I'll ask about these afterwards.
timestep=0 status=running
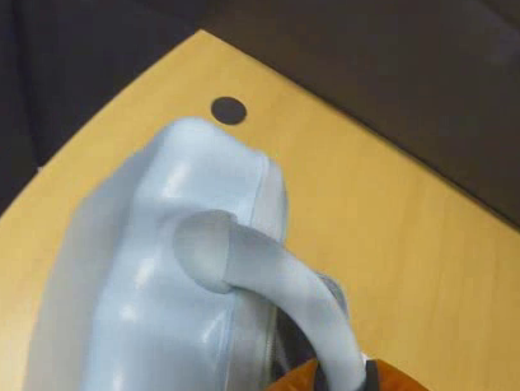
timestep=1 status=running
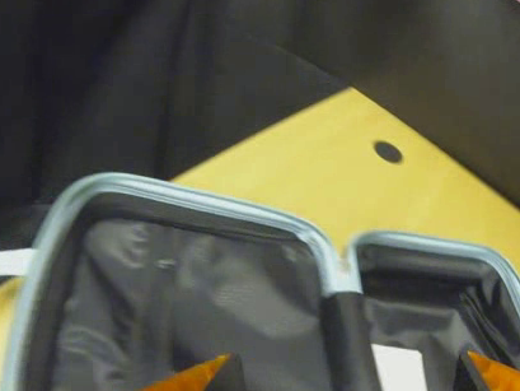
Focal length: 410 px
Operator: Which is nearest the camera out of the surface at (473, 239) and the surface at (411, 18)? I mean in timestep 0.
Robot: The surface at (411, 18)
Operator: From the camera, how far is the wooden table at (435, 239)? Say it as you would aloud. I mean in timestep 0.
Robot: Sixty centimetres
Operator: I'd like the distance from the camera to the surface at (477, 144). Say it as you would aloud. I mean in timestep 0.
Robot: Fifty-six centimetres
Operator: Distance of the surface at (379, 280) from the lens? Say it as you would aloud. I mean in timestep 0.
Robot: Fifty-three centimetres
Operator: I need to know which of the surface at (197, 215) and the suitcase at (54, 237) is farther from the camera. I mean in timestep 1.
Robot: The surface at (197, 215)
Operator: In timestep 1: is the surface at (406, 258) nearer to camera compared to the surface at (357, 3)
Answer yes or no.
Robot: Yes
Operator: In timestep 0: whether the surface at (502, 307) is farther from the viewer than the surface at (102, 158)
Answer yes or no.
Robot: Yes
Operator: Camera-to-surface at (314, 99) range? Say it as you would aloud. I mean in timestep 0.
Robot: Sixty-five centimetres
